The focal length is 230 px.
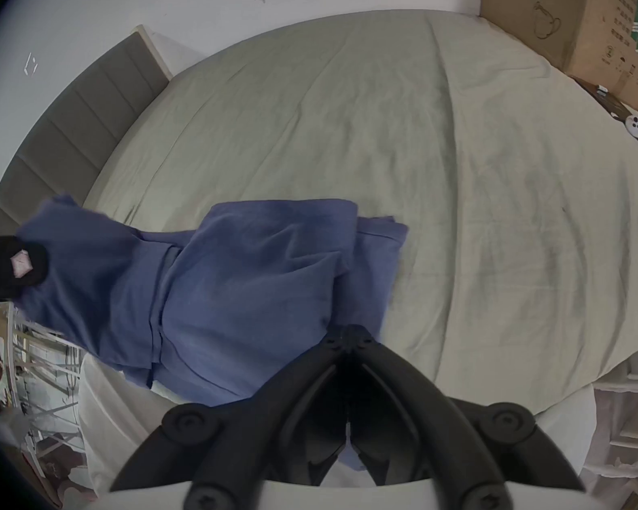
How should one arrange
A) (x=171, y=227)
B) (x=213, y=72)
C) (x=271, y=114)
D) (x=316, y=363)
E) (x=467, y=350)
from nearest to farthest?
1. (x=316, y=363)
2. (x=467, y=350)
3. (x=171, y=227)
4. (x=271, y=114)
5. (x=213, y=72)

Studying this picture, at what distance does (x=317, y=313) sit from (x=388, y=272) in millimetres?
58

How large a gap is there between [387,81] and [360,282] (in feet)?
1.024

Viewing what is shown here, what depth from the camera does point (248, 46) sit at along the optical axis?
0.572 metres

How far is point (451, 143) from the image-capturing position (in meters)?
0.201

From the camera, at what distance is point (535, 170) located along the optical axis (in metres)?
0.164

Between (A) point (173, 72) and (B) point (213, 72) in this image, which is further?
(A) point (173, 72)

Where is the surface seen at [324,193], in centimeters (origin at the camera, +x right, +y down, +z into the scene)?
(0.5, -6.0, 21.9)

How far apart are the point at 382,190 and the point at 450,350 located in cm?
15.0

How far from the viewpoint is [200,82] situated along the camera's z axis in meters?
0.513

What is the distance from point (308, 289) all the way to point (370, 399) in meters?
0.092

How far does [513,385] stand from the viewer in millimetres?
114

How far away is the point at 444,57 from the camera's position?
0.903ft

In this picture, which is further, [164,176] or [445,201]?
[164,176]

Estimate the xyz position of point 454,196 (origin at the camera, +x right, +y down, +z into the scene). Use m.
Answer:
(0.123, -0.052, 0.180)

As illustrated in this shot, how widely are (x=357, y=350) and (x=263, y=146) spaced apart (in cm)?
27.6

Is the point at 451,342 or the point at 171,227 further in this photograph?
the point at 171,227

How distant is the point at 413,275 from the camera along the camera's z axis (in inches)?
6.63

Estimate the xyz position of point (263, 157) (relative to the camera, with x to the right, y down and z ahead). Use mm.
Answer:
(-71, -119, 265)

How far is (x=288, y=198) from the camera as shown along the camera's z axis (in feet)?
0.750

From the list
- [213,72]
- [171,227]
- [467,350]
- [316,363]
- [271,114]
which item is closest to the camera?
[316,363]

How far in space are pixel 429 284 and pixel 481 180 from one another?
0.398 ft

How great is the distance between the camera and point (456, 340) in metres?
0.141
